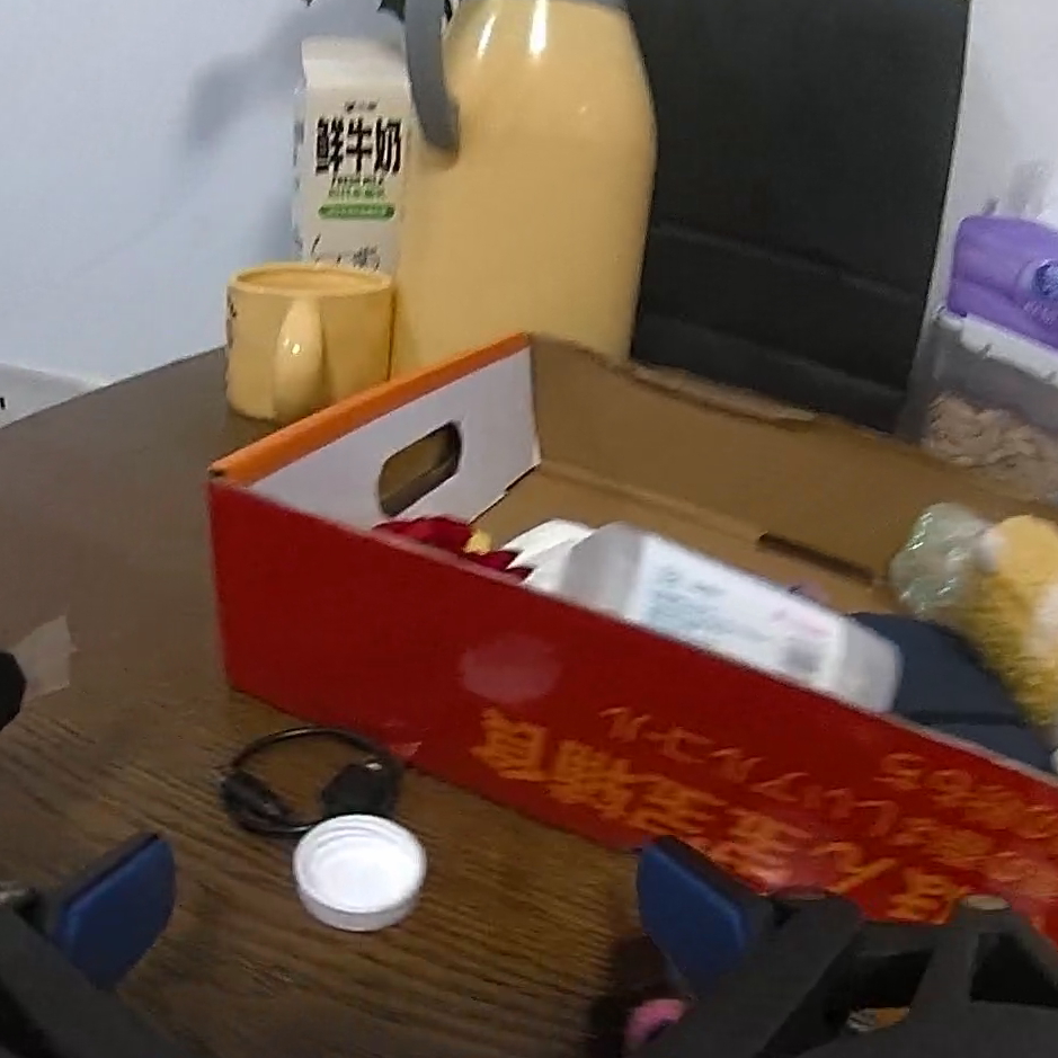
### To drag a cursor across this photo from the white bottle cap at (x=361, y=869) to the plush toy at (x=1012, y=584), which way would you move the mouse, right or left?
Right.

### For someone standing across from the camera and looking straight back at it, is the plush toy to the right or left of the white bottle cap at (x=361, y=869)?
Left.

